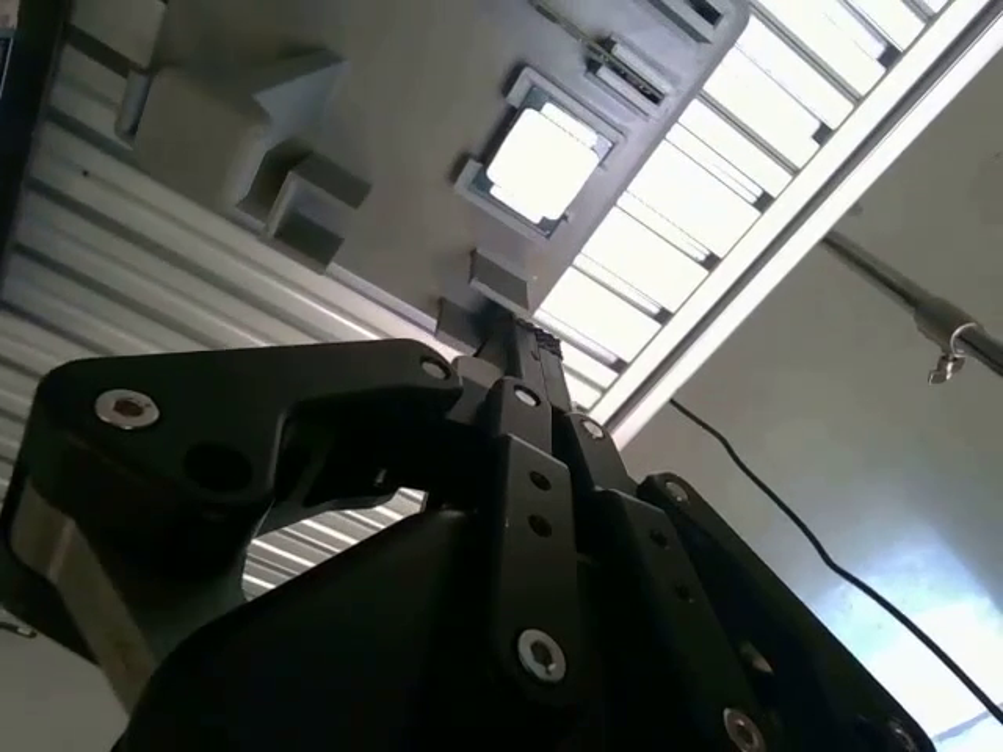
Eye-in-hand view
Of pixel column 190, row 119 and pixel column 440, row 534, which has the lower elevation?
Pixel column 190, row 119
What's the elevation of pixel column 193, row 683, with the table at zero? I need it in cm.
About 28.7 cm
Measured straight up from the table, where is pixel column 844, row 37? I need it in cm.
About 0.0 cm
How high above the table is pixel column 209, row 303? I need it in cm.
About 0.0 cm
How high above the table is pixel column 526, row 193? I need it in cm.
About 2.1 cm
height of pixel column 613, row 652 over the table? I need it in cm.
About 27.1 cm
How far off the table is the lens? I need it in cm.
About 31.9 cm
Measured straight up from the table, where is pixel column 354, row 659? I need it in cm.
About 28.1 cm
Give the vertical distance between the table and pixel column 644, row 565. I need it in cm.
About 26.1 cm
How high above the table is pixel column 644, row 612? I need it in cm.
About 26.8 cm
